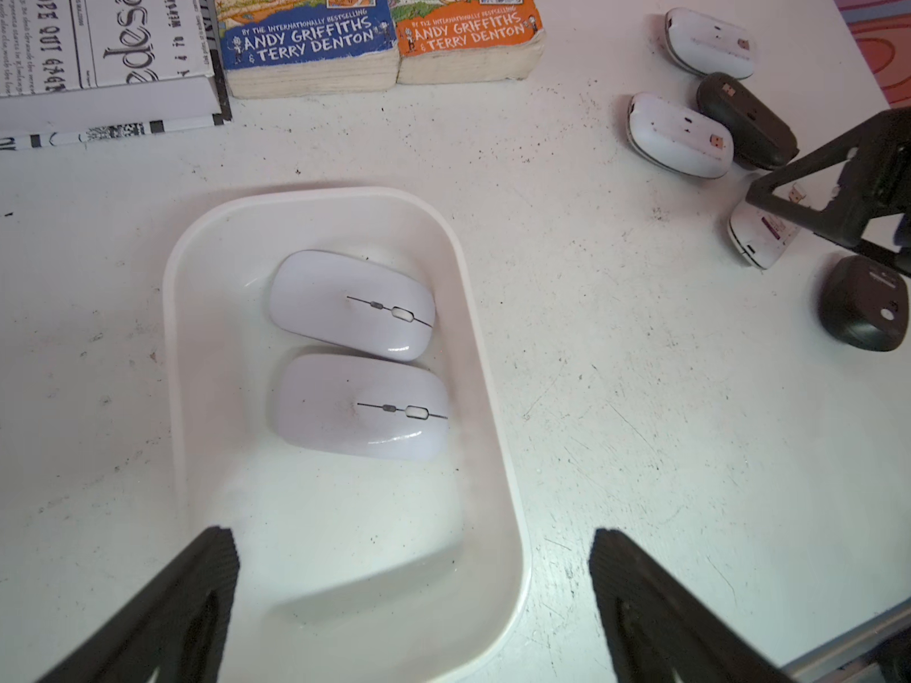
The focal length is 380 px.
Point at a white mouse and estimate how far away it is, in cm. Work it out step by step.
Location: (676, 136)
Edge pixels: (627, 117), (731, 160)
Size in pixels = sqrt((731 - 627)^2 + (160 - 117)^2) = 113 px
Real size: about 10.7 cm
Depth = focal length * real size / size in pixels = 380 * 10.7 / 113 = 36.0 cm
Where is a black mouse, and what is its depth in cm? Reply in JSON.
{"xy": [866, 297], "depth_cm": 33.6}
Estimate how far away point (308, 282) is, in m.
0.251
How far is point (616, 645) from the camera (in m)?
0.089
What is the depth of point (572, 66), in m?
0.372
